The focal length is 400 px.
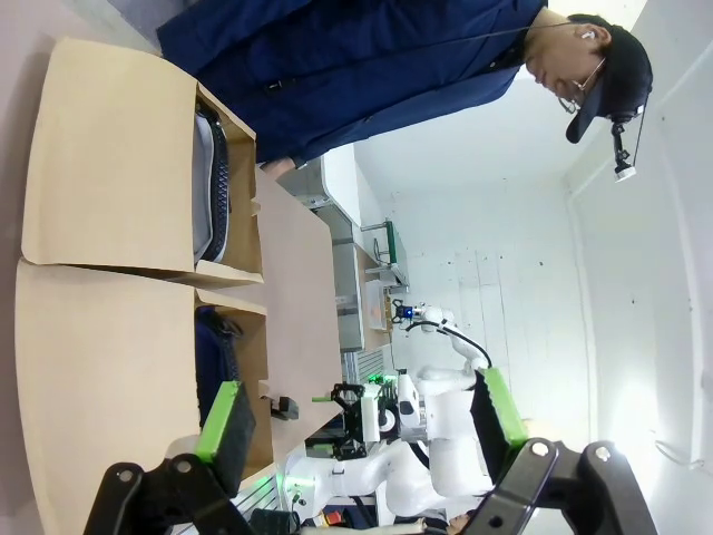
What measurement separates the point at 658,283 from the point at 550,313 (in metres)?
1.30

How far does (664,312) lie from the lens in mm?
2162

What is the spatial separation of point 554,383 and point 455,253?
1.57 meters

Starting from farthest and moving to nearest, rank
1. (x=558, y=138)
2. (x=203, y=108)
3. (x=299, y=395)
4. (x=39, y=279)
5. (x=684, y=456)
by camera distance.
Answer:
(x=558, y=138) > (x=684, y=456) > (x=299, y=395) > (x=203, y=108) > (x=39, y=279)

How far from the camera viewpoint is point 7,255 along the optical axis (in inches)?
9.83

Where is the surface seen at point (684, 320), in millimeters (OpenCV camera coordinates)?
(2067, 296, 1933)

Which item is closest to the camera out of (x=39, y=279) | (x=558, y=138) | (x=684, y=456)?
(x=39, y=279)

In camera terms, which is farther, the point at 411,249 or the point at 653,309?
the point at 411,249

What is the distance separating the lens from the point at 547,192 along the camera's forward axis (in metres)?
3.59

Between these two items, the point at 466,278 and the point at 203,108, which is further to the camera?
the point at 466,278

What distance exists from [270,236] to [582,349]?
11.513ft

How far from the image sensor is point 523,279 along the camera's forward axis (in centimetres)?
356.4

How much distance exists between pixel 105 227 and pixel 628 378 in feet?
11.17

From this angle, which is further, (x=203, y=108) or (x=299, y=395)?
(x=299, y=395)

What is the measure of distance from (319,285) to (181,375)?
2.447 feet

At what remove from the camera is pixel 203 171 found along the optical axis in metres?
0.46

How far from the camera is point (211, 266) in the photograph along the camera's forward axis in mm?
435

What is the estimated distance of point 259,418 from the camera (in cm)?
56.0

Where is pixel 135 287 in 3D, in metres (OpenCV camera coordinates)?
(-0.205, 0.013, 0.337)

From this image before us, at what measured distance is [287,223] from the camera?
3.048 ft

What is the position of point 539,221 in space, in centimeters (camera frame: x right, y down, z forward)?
(175.6, -50.0, 358.0)

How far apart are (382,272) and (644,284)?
193.6 centimetres

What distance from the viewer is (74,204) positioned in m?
0.28
